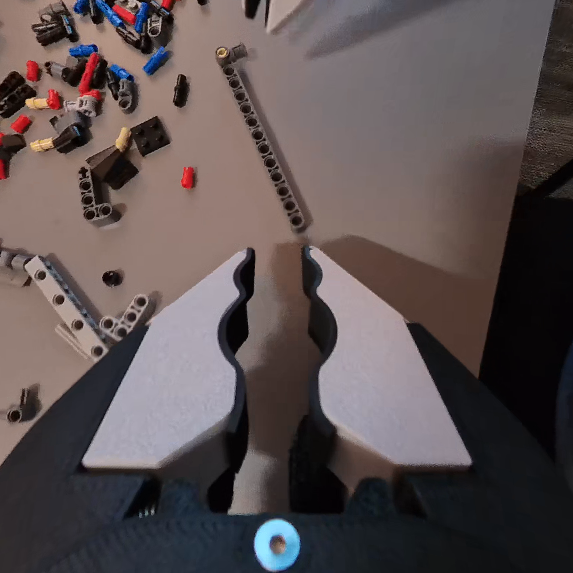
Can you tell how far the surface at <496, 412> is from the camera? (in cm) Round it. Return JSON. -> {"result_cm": 7}
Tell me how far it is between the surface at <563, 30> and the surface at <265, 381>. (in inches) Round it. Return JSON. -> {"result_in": 54}
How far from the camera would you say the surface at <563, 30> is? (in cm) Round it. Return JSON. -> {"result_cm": 103}
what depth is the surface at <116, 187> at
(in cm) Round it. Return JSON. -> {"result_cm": 18}
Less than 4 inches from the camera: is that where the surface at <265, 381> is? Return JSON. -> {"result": false}
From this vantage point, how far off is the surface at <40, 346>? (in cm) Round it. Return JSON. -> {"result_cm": 17}
